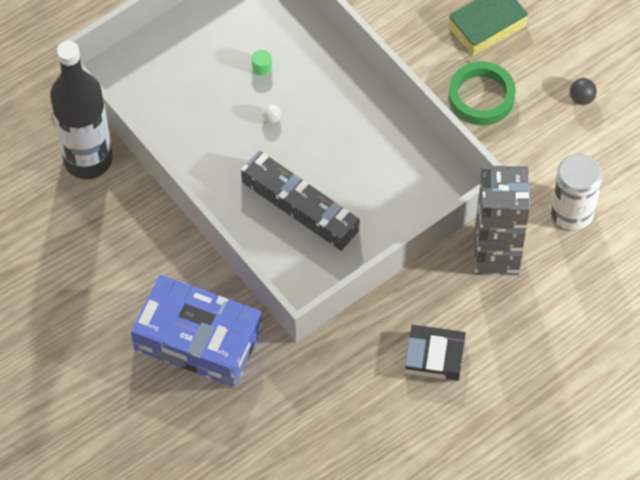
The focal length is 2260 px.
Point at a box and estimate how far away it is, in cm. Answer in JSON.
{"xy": [501, 220], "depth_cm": 321.5}
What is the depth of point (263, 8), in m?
3.589
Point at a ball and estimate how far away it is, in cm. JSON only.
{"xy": [271, 113], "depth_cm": 346.4}
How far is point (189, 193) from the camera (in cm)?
334.5
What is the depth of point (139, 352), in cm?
330.4
